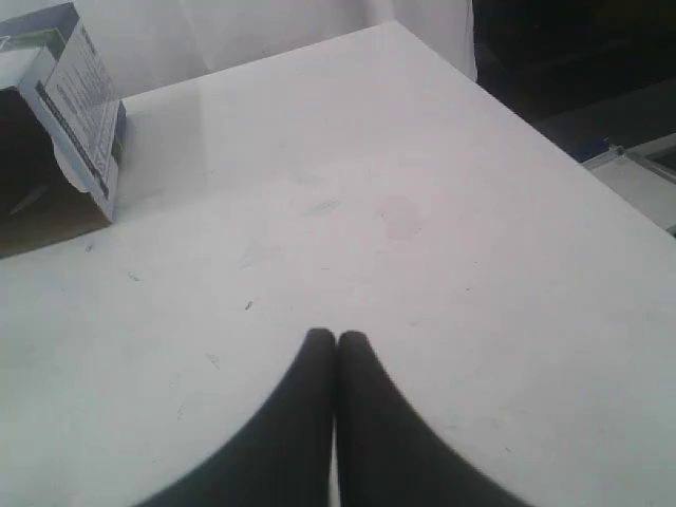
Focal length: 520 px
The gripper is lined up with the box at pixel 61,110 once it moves 22.0 cm left and 1.4 cm up.
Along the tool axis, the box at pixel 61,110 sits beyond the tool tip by 33.8 cm.
